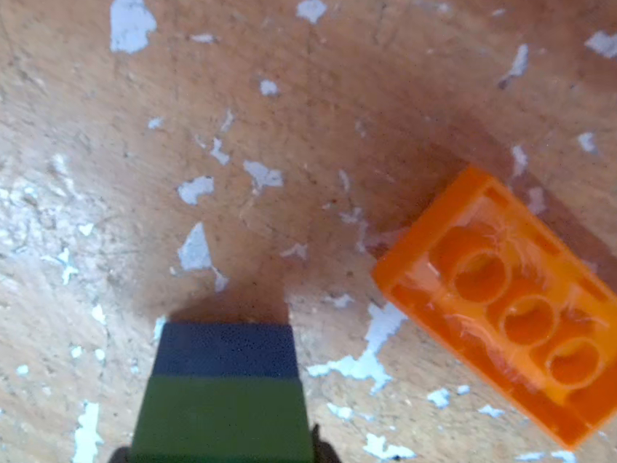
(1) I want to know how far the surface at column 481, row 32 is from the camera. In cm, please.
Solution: 11 cm
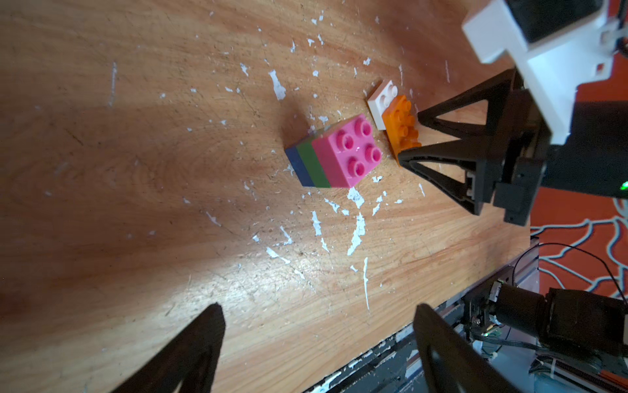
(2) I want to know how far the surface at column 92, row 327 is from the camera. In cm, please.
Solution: 11 cm
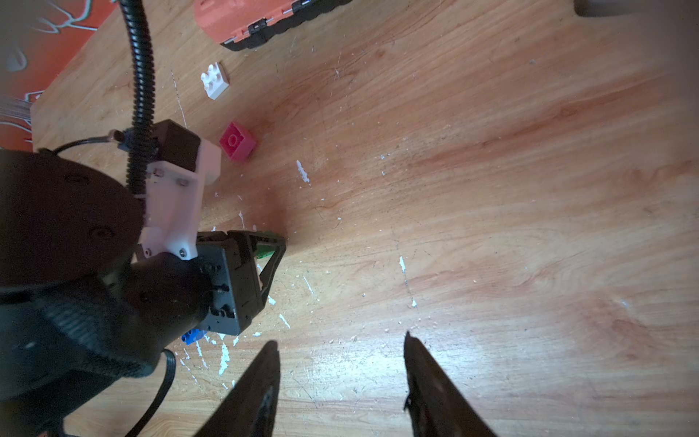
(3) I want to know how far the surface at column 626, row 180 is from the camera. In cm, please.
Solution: 16 cm
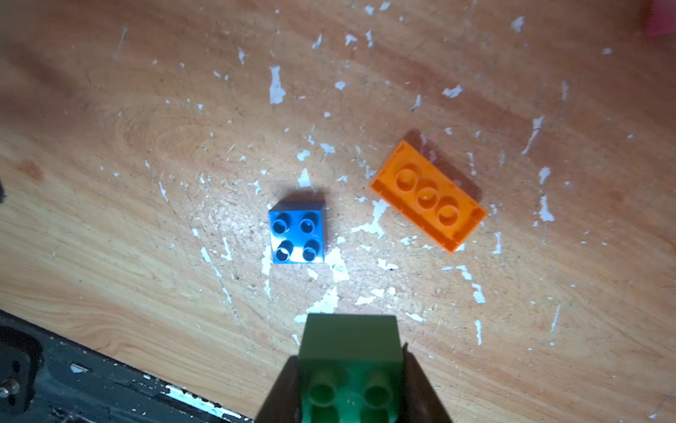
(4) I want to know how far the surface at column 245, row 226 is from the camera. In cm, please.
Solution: 19 cm
